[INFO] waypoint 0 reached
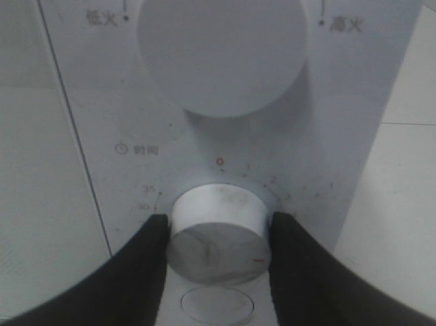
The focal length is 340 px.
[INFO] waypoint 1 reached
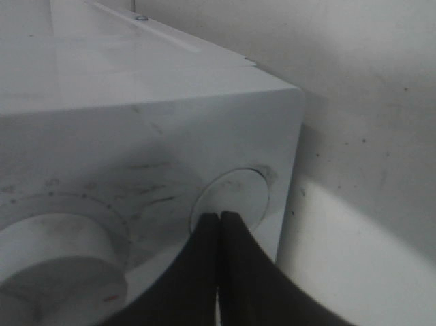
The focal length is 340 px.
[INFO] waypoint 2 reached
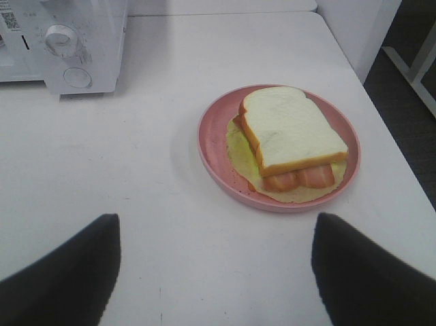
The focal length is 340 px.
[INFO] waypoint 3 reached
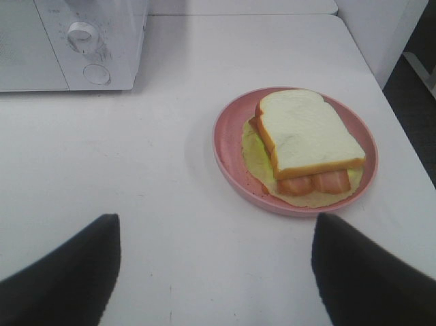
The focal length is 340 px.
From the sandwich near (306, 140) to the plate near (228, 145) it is 10.4 centimeters.
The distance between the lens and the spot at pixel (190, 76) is 56.0 centimeters.
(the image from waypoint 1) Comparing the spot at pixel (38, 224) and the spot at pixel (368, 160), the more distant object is the spot at pixel (368, 160).
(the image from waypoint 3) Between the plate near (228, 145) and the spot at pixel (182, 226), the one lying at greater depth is the plate near (228, 145).
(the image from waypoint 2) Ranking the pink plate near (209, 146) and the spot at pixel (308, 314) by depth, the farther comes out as the pink plate near (209, 146).
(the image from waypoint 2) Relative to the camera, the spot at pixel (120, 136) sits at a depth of 47.3 centimeters.
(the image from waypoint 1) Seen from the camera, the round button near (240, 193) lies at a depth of 12.6 centimeters.
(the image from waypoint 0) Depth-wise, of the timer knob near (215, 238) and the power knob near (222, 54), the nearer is the power knob.
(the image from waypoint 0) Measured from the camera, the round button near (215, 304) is 16.5 centimeters away.
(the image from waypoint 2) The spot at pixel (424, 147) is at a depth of 131.5 centimeters.
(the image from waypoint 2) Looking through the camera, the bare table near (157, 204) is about 40.6 centimeters away.
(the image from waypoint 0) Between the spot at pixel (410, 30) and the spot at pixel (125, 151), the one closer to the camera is the spot at pixel (410, 30).
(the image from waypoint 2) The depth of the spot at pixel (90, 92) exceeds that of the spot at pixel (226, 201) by 9.1 centimeters.
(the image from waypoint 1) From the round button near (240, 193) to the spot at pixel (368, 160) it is 4.9 centimeters.
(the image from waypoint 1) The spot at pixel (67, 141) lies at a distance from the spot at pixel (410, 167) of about 10.5 centimeters.
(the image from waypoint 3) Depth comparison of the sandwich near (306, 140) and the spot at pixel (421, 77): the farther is the spot at pixel (421, 77).
